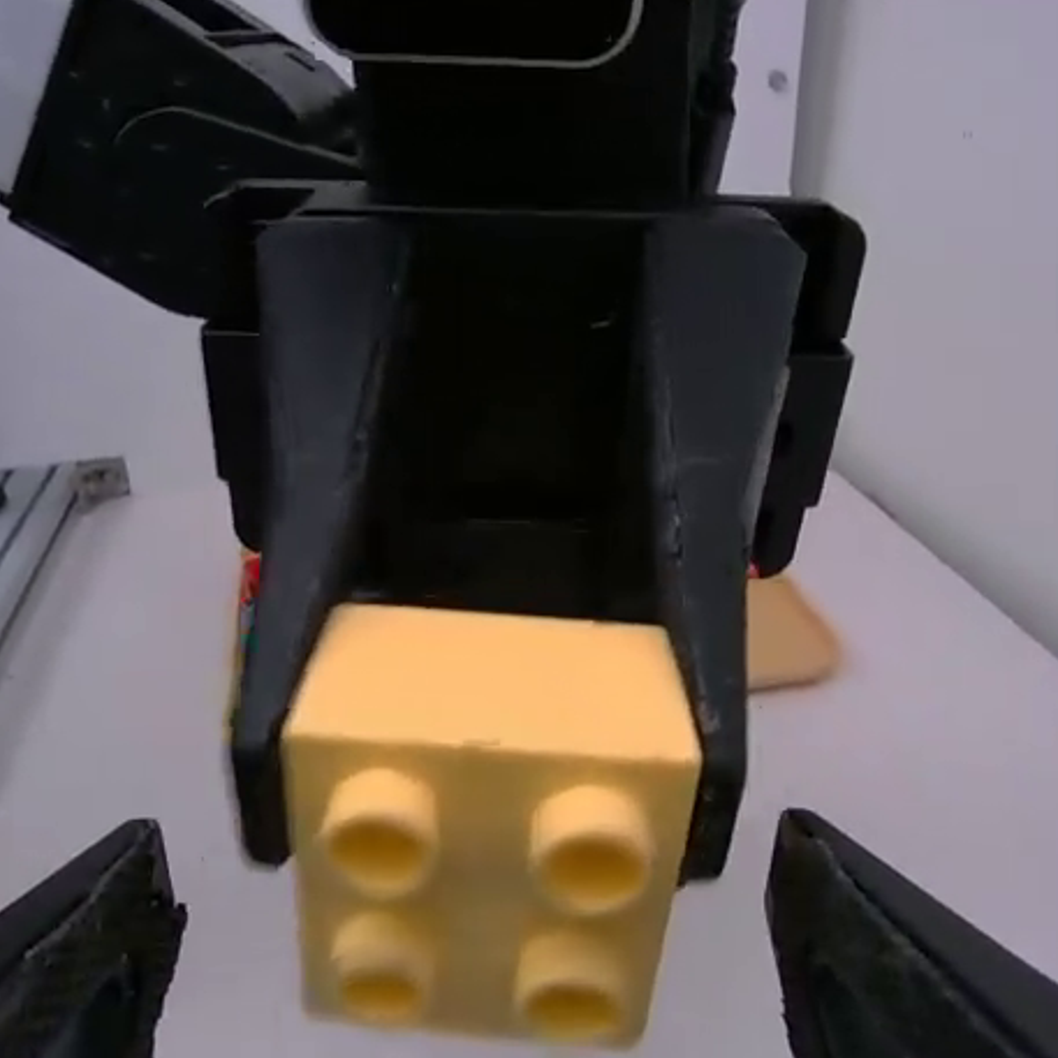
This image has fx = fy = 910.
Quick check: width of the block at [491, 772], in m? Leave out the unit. 0.03
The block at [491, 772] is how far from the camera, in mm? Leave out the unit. 66
